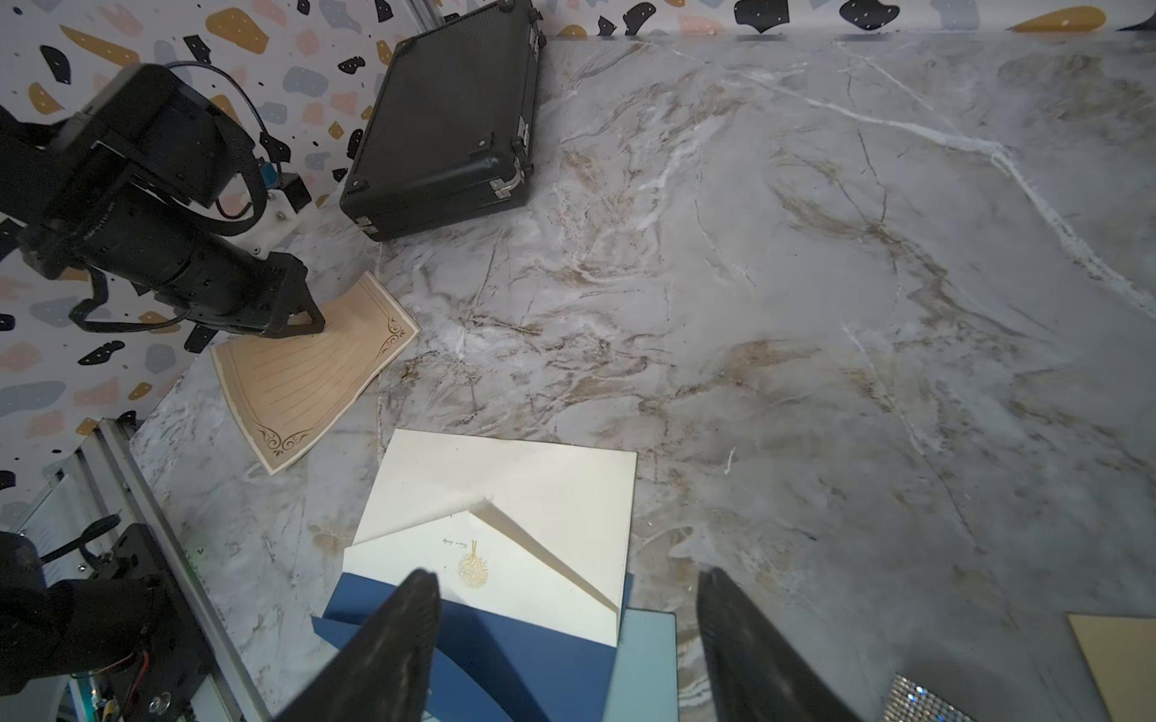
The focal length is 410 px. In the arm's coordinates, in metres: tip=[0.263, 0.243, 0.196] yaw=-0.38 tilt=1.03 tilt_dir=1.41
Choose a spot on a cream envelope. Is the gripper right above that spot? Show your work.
Cream envelope: at (507, 515)
Going straight down, the gripper lands at: (671, 603)
Gap right in the image ≈ -0.112 m
Gap up in the image ≈ 0.052 m
Image right, in the arm's axes = (cos(yaw), sin(yaw)) = (cos(-0.38), sin(-0.38)) = (0.929, -0.371)
Image up, in the arm's axes = (-sin(yaw), cos(yaw)) = (0.371, 0.929)
Move = gap right · image right + gap up · image up = -0.112 · (0.929, -0.371) + 0.052 · (0.371, 0.929) = (-0.085, 0.090) m
New position = tip + move = (0.263, 0.243) + (-0.085, 0.090) = (0.178, 0.333) m
Distance to move = √((-0.085)² + 0.090²) = 0.124 m
Lined up (within 0.02 m)? 0.124 ≥ 0.02, so no
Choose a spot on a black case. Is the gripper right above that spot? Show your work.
Black case: at (443, 166)
Going straight down, the gripper lands at: (671, 603)
Gap right in the image ≈ -0.174 m
Gap up in the image ≈ 0.350 m
Image right, in the arm's axes = (cos(yaw), sin(yaw)) = (cos(-0.38), sin(-0.38)) = (0.929, -0.371)
Image up, in the arm's axes = (-sin(yaw), cos(yaw)) = (0.371, 0.929)
Move = gap right · image right + gap up · image up = -0.174 · (0.929, -0.371) + 0.350 · (0.371, 0.929) = (-0.032, 0.390) m
New position = tip + move = (0.263, 0.243) + (-0.032, 0.390) = (0.231, 0.633) m
Distance to move = √((-0.032)² + 0.390²) = 0.391 m
Lined up (within 0.02 m)? 0.391 ≥ 0.02, so no
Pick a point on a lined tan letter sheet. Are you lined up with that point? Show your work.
Lined tan letter sheet: at (291, 382)
Going straight down, the gripper lands at: (671, 603)
Gap right in the image ≈ -0.354 m
Gap up in the image ≈ 0.177 m
Image right, in the arm's axes = (cos(yaw), sin(yaw)) = (cos(-0.38), sin(-0.38)) = (0.929, -0.371)
Image up, in the arm's axes = (-sin(yaw), cos(yaw)) = (0.371, 0.929)
Move = gap right · image right + gap up · image up = -0.354 · (0.929, -0.371) + 0.177 · (0.371, 0.929) = (-0.263, 0.296) m
New position = tip + move = (0.263, 0.243) + (-0.263, 0.296) = (0.000, 0.539) m
Distance to move = √((-0.263)² + 0.296²) = 0.396 m
Lined up (within 0.02 m)? 0.396 ≥ 0.02, so no
